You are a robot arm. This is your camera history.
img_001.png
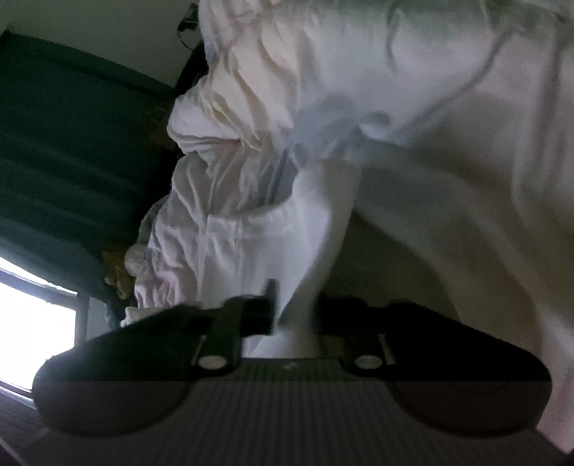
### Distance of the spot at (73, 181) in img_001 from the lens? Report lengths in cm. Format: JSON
{"result_cm": 116.7}

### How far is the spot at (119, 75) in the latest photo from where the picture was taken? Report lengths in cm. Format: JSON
{"result_cm": 144.0}

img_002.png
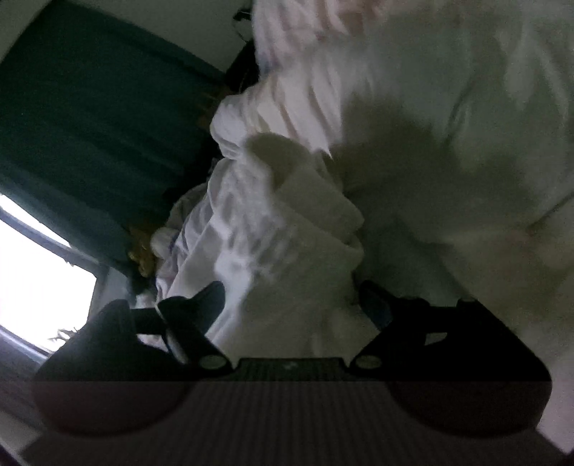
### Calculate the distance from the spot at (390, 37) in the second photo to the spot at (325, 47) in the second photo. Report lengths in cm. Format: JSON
{"result_cm": 8.0}

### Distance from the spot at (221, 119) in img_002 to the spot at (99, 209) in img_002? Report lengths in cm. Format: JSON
{"result_cm": 114.6}

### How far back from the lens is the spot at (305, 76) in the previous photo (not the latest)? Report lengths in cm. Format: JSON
{"result_cm": 23.2}

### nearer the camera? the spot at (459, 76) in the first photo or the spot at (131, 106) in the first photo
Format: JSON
{"result": "spot at (459, 76) in the first photo"}

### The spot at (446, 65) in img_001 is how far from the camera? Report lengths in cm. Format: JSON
{"result_cm": 12.3}

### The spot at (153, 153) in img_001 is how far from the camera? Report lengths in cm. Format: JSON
{"result_cm": 153.2}

